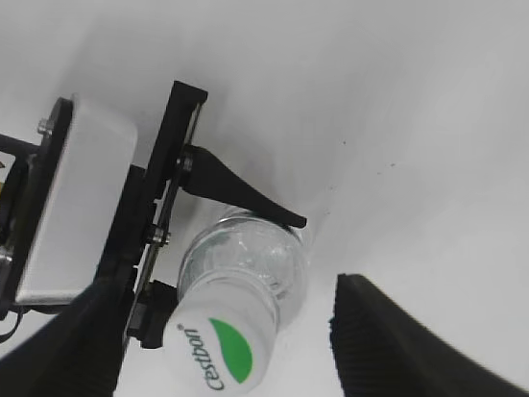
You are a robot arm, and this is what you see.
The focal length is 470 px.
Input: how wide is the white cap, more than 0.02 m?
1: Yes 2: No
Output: 1
